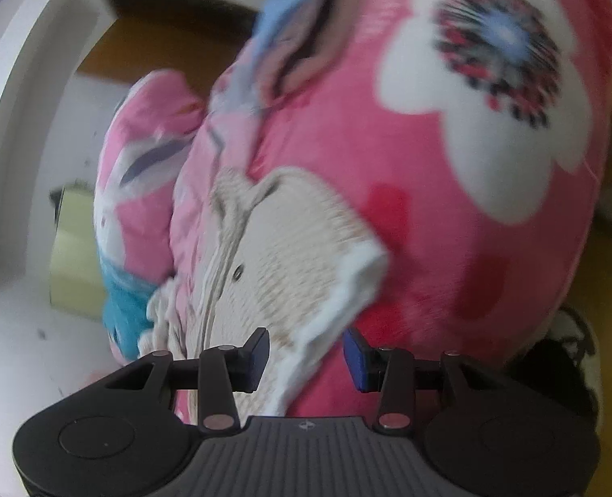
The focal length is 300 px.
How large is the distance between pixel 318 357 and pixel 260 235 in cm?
20.5

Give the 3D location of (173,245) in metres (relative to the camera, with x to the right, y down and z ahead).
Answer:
(-0.411, -0.013, 0.876)

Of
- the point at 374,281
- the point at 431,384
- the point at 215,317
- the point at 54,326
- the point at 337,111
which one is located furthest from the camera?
the point at 54,326

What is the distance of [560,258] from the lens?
16.7 centimetres

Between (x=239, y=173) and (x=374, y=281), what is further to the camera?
(x=239, y=173)

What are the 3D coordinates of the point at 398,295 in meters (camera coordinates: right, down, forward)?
(0.057, 0.029, 0.179)

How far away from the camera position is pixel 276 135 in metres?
0.516

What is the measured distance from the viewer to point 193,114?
82.6 centimetres

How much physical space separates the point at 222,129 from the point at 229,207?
0.854 feet

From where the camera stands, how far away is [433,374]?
7.9 centimetres

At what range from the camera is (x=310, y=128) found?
0.352 meters

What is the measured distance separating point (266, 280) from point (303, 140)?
0.184 metres

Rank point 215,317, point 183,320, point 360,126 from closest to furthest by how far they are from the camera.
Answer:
1. point 360,126
2. point 215,317
3. point 183,320

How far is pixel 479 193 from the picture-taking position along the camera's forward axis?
15.6cm

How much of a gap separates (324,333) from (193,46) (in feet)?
8.953

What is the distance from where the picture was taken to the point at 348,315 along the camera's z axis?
18.2 cm

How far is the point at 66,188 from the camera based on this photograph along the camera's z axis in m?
1.782

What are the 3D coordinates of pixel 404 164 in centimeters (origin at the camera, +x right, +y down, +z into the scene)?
(6.4, -5.5, 18.4)

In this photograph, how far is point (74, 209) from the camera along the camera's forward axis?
71.20 inches

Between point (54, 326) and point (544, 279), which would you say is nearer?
point (544, 279)

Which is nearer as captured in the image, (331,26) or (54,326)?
(331,26)

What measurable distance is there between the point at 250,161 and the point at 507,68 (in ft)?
1.796

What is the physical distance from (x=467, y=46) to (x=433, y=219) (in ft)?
0.429
